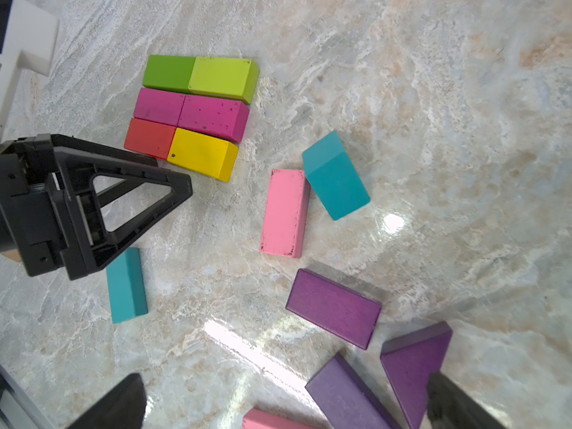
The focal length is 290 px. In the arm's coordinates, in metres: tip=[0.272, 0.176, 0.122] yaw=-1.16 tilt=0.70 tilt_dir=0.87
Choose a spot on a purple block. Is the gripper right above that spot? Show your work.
Purple block: at (326, 303)
Going straight down, the gripper lands at: (345, 332)
Gap right in the image ≈ -0.013 m
Gap up in the image ≈ 0.016 m
Image right, in the arm's axes = (cos(yaw), sin(yaw)) = (cos(-1.16), sin(-1.16)) = (0.399, -0.917)
Image up, in the arm's axes = (-sin(yaw), cos(yaw)) = (0.917, 0.399)
Move = gap right × image right + gap up × image up = -0.013 × (0.399, -0.917) + 0.016 × (0.917, 0.399) = (0.009, 0.018) m
Target = tip + move = (0.272, 0.176) + (0.009, 0.018) = (0.281, 0.194) m
Length of the move = √(0.009² + 0.018²) = 0.02012 m
Lined up (within 0.02 m)? 0.02012 ≥ 0.02, so no
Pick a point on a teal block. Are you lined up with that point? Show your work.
Teal block: at (124, 273)
Going straight down, the gripper lands at: (345, 332)
Gap right in the image ≈ -0.200 m
Gap up in the image ≈ 0.034 m
Image right, in the arm's axes = (cos(yaw), sin(yaw)) = (cos(-1.16), sin(-1.16)) = (0.399, -0.917)
Image up, in the arm's axes = (-sin(yaw), cos(yaw)) = (0.917, 0.399)
Move = gap right × image right + gap up × image up = -0.200 × (0.399, -0.917) + 0.034 × (0.917, 0.399) = (-0.049, 0.197) m
Target = tip + move = (0.272, 0.176) + (-0.049, 0.197) = (0.223, 0.373) m
Length of the move = √((-0.049)² + 0.197²) = 0.203 m
Lined up (within 0.02 m)? 0.203 ≥ 0.02, so no
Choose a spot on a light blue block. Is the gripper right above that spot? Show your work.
Light blue block: at (332, 175)
Going straight down, the gripper lands at: (345, 332)
Gap right in the image ≈ -0.005 m
Gap up in the image ≈ 0.095 m
Image right, in the arm's axes = (cos(yaw), sin(yaw)) = (cos(-1.16), sin(-1.16)) = (0.399, -0.917)
Image up, in the arm's axes = (-sin(yaw), cos(yaw)) = (0.917, 0.399)
Move = gap right × image right + gap up × image up = -0.005 × (0.399, -0.917) + 0.095 × (0.917, 0.399) = (0.085, 0.042) m
Target = tip + move = (0.272, 0.176) + (0.085, 0.042) = (0.357, 0.218) m
Length of the move = √(0.085² + 0.042²) = 0.095 m
Lined up (within 0.02 m)? 0.095 ≥ 0.02, so no
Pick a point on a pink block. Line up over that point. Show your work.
Pink block: at (289, 188)
Going straight down, the gripper lands at: (345, 332)
Gap right in the image ≈ -0.039 m
Gap up in the image ≈ 0.092 m
Image right, in the arm's axes = (cos(yaw), sin(yaw)) = (cos(-1.16), sin(-1.16)) = (0.399, -0.917)
Image up, in the arm's axes = (-sin(yaw), cos(yaw)) = (0.917, 0.399)
Move = gap right × image right + gap up × image up = -0.039 × (0.399, -0.917) + 0.092 × (0.917, 0.399) = (0.069, 0.072) m
Target = tip + move = (0.272, 0.176) + (0.069, 0.072) = (0.341, 0.248) m
Length of the move = √(0.069² + 0.072²) = 0.100 m
Lined up before the move (within 0.02 m)? 0.100 ≥ 0.02, so no
